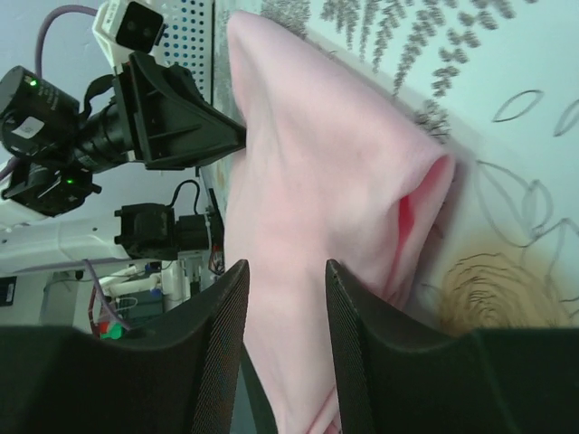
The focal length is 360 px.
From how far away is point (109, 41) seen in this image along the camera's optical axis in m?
0.320

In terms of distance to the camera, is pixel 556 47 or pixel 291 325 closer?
pixel 556 47

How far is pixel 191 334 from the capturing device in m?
0.072

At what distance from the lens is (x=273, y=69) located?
0.636 feet

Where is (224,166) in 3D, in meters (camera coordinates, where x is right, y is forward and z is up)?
(-0.091, 0.497, 0.076)

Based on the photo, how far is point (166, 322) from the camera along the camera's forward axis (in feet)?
0.267

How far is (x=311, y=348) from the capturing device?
0.179m

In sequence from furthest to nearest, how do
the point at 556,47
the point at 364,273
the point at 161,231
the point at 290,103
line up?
the point at 161,231, the point at 290,103, the point at 364,273, the point at 556,47

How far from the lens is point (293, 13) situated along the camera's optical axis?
0.218 meters

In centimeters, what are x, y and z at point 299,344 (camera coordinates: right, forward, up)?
(0.5, 18.5, -6.4)

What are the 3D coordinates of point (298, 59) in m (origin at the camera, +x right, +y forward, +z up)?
(0.004, 0.179, 0.082)

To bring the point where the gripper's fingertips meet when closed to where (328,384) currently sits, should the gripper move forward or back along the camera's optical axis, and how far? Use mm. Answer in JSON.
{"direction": "forward", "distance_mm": 25}

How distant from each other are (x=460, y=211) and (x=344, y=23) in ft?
0.350

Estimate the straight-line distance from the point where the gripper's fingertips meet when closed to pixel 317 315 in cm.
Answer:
4.2

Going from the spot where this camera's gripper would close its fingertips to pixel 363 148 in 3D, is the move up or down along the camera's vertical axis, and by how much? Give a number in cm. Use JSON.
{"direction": "up", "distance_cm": 4.5}

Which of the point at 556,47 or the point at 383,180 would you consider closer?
the point at 556,47

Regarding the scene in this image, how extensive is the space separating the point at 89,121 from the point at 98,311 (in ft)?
10.220

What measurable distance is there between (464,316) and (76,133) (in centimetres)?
36.9

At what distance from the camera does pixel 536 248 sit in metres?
0.083

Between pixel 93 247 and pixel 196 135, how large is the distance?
1.046 ft

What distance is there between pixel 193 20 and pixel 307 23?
379 millimetres

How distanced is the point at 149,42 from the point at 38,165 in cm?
17.9

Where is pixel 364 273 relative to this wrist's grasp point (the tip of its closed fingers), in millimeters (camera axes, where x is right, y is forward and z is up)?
(29, -15, -1)

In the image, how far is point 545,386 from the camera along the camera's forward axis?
0.099 feet

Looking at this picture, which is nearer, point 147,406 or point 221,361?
point 147,406

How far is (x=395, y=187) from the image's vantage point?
0.113 meters

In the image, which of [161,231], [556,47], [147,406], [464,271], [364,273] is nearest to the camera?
[147,406]
